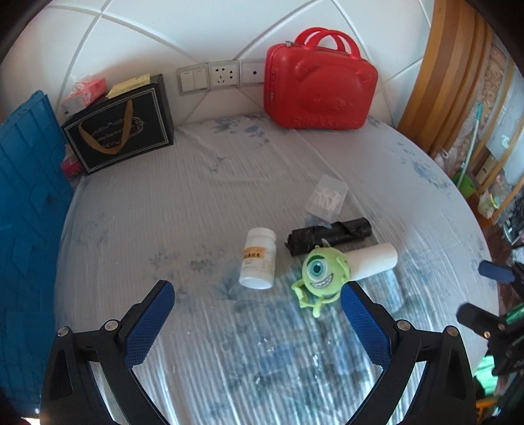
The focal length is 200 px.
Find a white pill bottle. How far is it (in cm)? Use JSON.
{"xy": [257, 272], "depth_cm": 25.0}
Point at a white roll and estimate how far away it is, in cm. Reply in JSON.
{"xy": [368, 262], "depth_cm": 26.2}
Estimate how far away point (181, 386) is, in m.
0.19
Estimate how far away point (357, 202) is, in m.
0.37
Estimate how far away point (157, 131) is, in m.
0.42
